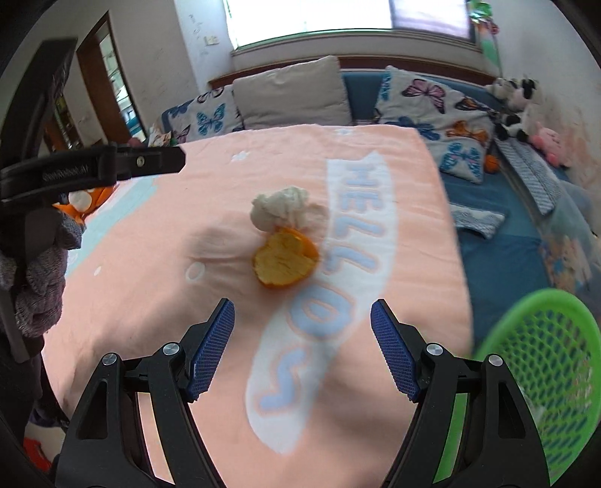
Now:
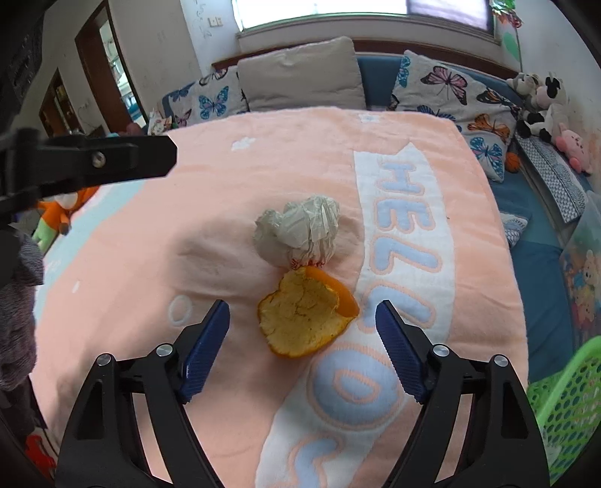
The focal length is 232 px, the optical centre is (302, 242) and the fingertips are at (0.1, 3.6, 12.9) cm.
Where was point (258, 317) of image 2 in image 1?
[252, 264]
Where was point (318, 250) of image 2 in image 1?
[292, 219]
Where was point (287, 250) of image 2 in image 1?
[272, 218]
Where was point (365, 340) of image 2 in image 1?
[326, 279]
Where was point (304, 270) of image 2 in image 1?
[283, 231]
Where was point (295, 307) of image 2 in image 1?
[277, 258]
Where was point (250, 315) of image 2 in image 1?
[246, 267]
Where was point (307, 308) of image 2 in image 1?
[286, 259]
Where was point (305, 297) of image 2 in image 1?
[285, 252]
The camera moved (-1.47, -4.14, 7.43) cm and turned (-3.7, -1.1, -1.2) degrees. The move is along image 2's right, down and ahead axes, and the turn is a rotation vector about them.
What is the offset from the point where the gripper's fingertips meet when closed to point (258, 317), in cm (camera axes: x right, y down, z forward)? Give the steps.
In image 1: (252, 264)
Lens distortion: small
Corrected for the turn = (252, 264) rotated by (3.7, 1.1, 1.2) degrees = (257, 248)
Disparity in y = 248 − 317 = -69 px
Pixels from centre = 248 − 242 = 6 px
Depth = (focal length × move down − pixels from centre × move ahead) ÷ disparity = (232 × (-4.14) − 6 × 7.43) ÷ (-69) = (-960.48 − 44.58) ÷ (-69) = -1005.06 ÷ (-69) = 14.6 cm
Right of the camera ≈ -2.9 cm
Down from the camera ≈ 5.0 cm
Offset = (right, down, depth) − fingertips = (-2.9, 5.0, 14.6) − (0.1, 3.6, 12.9) = (-3.0, 1.4, 1.7) cm
Between the fingers? maybe
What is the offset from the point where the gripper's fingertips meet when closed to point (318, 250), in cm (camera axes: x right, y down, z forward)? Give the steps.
In image 1: (292, 219)
Lens distortion: small
Corrected for the turn = (292, 219) rotated by (3.7, 1.1, 1.2) degrees = (297, 204)
Disparity in y = 204 − 250 = -46 px
Pixels from centre = 204 − 242 = -38 px
Depth = (focal length × move down − pixels from centre × move ahead) ÷ disparity = (232 × (-4.14) − (-38) × 7.43) ÷ (-46) = (-960.48 − (-282.34)) ÷ (-46) = -678.14 ÷ (-46) = 14.7 cm
Right of the camera = (x − centre x) × depth ÷ focal length = (318 − 302) × 14.7 ÷ 232 = 1.0 cm
Down from the camera = (y − centre y) × depth ÷ focal length = (250 − 242) × 14.7 ÷ 232 = 0.5 cm
Offset = (right, down, depth) − fingertips = (1.0, 0.5, 14.7) − (0.1, 3.6, 12.9) = (0.9, -3.1, 1.8) cm
Between the fingers? no
